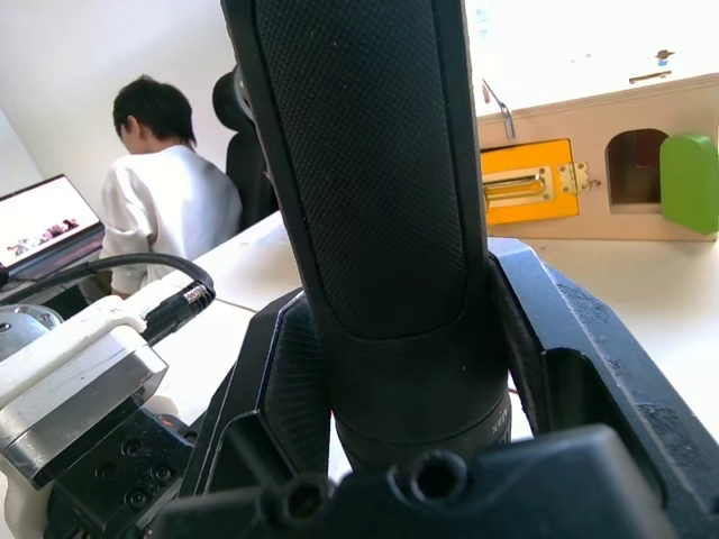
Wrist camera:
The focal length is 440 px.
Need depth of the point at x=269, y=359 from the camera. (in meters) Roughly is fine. Approx. 0.07 meters
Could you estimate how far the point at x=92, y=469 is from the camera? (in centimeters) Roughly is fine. Approx. 13 centimeters
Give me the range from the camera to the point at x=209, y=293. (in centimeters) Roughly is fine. Approx. 16 centimeters
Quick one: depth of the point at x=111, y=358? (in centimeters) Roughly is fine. Approx. 12 centimeters
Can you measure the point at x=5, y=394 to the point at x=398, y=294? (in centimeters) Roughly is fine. Approx. 10 centimeters
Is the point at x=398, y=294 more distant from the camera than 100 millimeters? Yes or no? No
